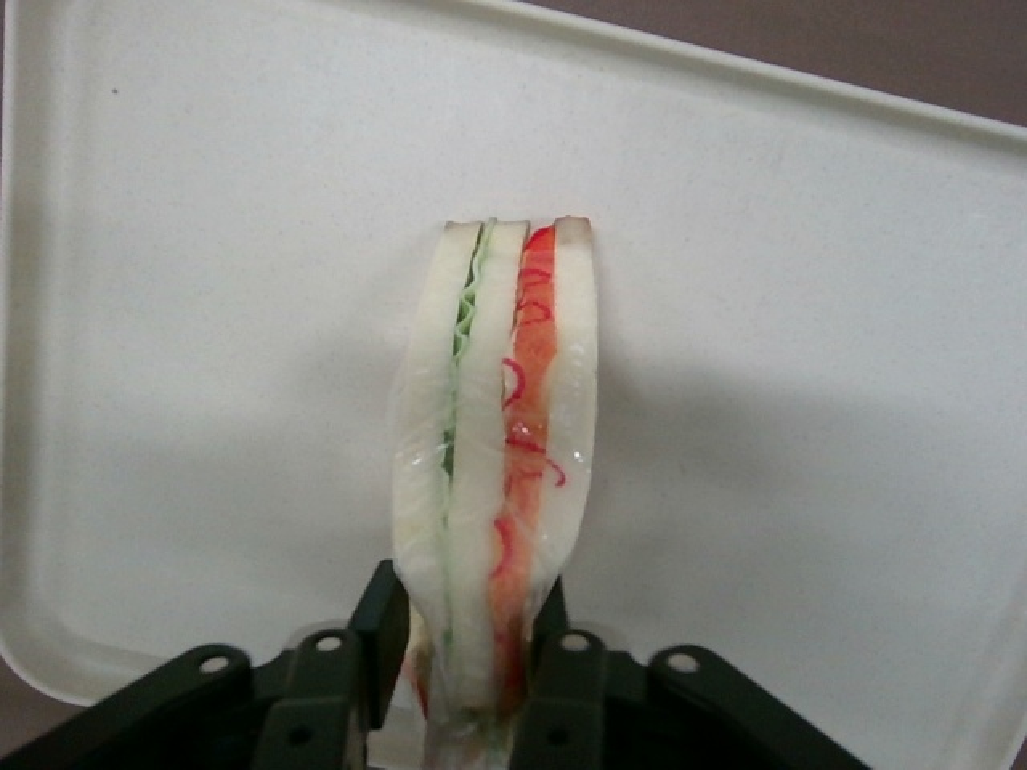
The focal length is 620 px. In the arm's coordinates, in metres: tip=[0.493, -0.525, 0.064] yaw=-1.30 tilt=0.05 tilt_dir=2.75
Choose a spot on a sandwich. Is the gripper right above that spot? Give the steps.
Sandwich: pixel (499, 466)
Going straight down, the gripper lands at: (471, 592)
Error right in the picture ≈ 0.009 m
Error up in the picture ≈ 0.039 m
Picture right, in the arm's axes = (cos(yaw), sin(yaw)) = (cos(-1.30), sin(-1.30)) = (0.267, -0.964)
Picture up, in the arm's axes = (-sin(yaw), cos(yaw)) = (0.964, 0.267)
Move = error right × picture right + error up × picture up = 0.009 × (0.267, -0.964) + 0.039 × (0.964, 0.267) = (0.040, 0.002) m
Goal = tip + move = (0.493, -0.525) + (0.040, 0.002) = (0.533, -0.523) m
Length of the move = √(0.040² + 0.002²) = 0.040 m
Lined up (within 0.02 m)? 0.040 ≥ 0.02, so no
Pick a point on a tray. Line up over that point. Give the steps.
Tray: pixel (209, 321)
Going straight down, the gripper lands at: (471, 592)
Error right in the picture ≈ -0.094 m
Error up in the picture ≈ 0.066 m
Picture right, in the arm's axes = (cos(yaw), sin(yaw)) = (cos(-1.30), sin(-1.30)) = (0.267, -0.964)
Picture up, in the arm's axes = (-sin(yaw), cos(yaw)) = (0.964, 0.267)
Move = error right × picture right + error up × picture up = -0.094 × (0.267, -0.964) + 0.066 × (0.964, 0.267) = (0.039, 0.108) m
Goal = tip + move = (0.493, -0.525) + (0.039, 0.108) = (0.532, -0.417) m
Length of the move = √(0.039² + 0.108²) = 0.115 m
Lined up before the move (within 0.02 m)? 0.115 ≥ 0.02, so no
